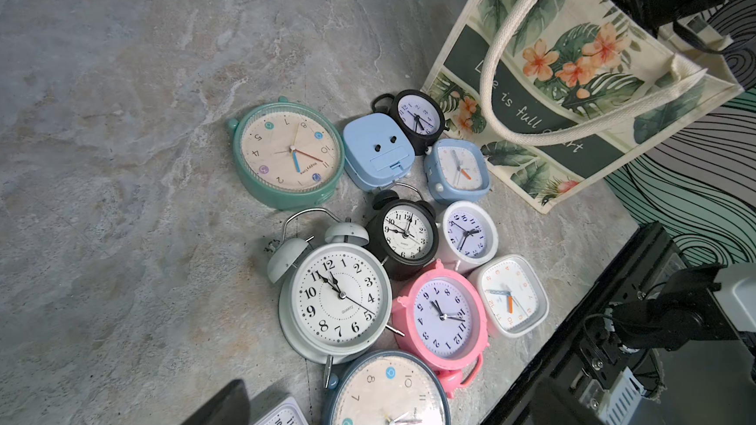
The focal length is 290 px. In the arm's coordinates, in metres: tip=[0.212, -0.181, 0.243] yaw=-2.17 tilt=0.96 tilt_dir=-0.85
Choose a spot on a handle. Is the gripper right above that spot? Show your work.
Handle: pixel (686, 71)
Spot straight below the gripper: (311, 376)
Error right in the image ≈ 0.300 m
Error up in the image ≈ 0.249 m
Image right, in the arm's axes = (cos(yaw), sin(yaw)) = (cos(-2.17), sin(-2.17)) = (-0.564, -0.826)
Image up, in the arm's axes = (-sin(yaw), cos(yaw)) = (0.826, -0.564)
Move = error right × image right + error up × image up = 0.300 × (-0.564, -0.826) + 0.249 × (0.826, -0.564) = (0.036, -0.388) m
Target = tip + move = (0.212, -0.181) + (0.036, -0.388) = (0.248, -0.569) m
Distance to move = √(0.036² + (-0.388)²) = 0.390 m
Lined up (within 0.02 m)? 0.390 ≥ 0.02, so no
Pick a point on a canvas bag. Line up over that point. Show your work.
Canvas bag: pixel (590, 90)
Spot straight below the gripper: (311, 376)
Error right in the image ≈ 0.262 m
Error up in the image ≈ 0.277 m
Image right, in the arm's axes = (cos(yaw), sin(yaw)) = (cos(-2.17), sin(-2.17)) = (-0.564, -0.826)
Image up, in the arm's axes = (-sin(yaw), cos(yaw)) = (0.826, -0.564)
Move = error right × image right + error up × image up = 0.262 × (-0.564, -0.826) + 0.277 × (0.826, -0.564) = (0.081, -0.373) m
Target = tip + move = (0.212, -0.181) + (0.081, -0.373) = (0.293, -0.554) m
Distance to move = √(0.081² + (-0.373)²) = 0.382 m
Already lined up (within 0.02 m)? 0.382 ≥ 0.02, so no
